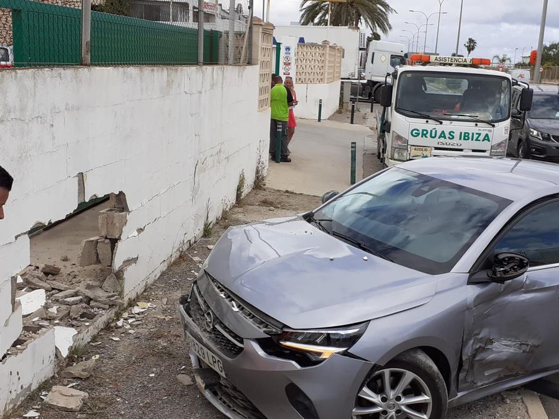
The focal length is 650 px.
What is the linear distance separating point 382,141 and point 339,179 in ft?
3.86

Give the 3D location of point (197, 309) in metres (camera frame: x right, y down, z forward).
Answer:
(-0.55, 0.67, 4.36)

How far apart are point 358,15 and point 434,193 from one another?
4263cm

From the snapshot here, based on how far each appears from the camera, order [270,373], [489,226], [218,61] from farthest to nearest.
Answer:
1. [218,61]
2. [489,226]
3. [270,373]

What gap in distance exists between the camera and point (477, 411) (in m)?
4.53

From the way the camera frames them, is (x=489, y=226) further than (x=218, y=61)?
No

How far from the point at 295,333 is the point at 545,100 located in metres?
14.4

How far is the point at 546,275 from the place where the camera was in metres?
4.40

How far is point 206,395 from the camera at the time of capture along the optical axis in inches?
160

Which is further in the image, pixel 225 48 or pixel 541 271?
pixel 225 48

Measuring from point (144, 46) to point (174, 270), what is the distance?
231cm

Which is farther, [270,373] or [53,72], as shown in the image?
[53,72]

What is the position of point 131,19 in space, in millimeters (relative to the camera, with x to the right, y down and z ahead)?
(-1424, -1827, 6264)

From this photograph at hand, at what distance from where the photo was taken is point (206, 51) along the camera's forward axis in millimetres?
8728

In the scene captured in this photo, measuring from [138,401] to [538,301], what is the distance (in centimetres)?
273

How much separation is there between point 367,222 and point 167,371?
1.82 meters

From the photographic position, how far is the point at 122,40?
592 centimetres

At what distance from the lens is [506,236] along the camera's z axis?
171 inches

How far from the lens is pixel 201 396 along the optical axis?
4396 millimetres

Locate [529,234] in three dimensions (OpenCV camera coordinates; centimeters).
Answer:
(172, 17, 448)

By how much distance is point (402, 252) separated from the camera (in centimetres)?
433

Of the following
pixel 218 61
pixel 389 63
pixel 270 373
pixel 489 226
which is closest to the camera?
pixel 270 373

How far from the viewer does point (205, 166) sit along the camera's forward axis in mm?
8205
